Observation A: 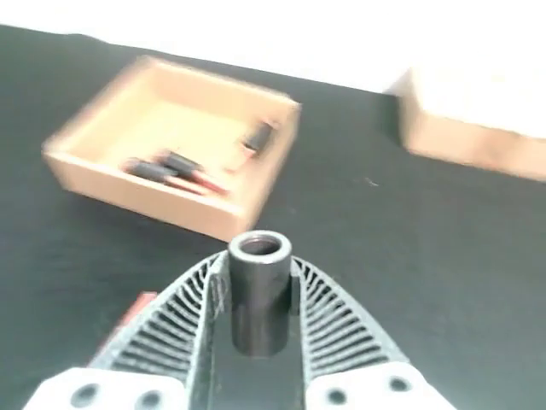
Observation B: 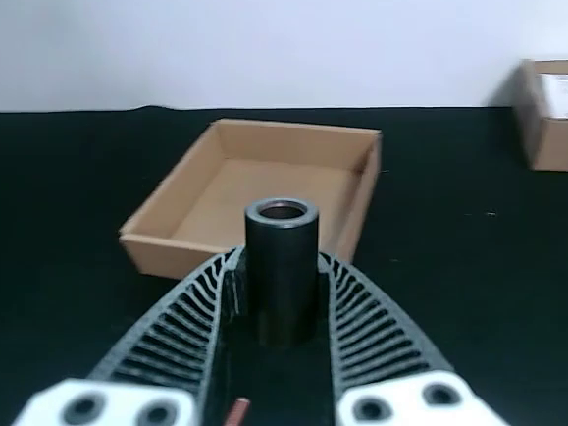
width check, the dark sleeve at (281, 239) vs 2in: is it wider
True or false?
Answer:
False
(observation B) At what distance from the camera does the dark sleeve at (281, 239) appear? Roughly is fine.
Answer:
4in
